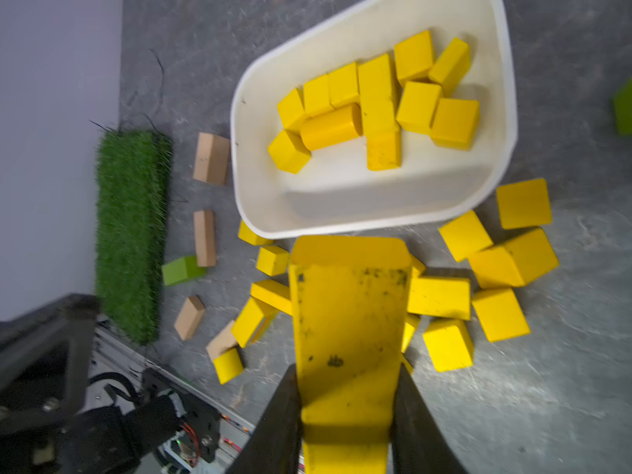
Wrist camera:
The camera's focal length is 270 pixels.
1. Give me the range from the camera to the point at (617, 75). No need to be exact.
approx. 164 mm
2. Please compare the point at (63, 312) and the point at (435, 375) and say which is nearer to the camera.
the point at (63, 312)
3. What's the depth of the point at (260, 141) in this frame? No need to be exact.
approx. 301 mm
4. Camera distance of the point at (169, 347)? No need to be exact.
approx. 474 mm
5. What's the range from the camera to the point at (323, 440)? No need to be exact.
approx. 84 mm
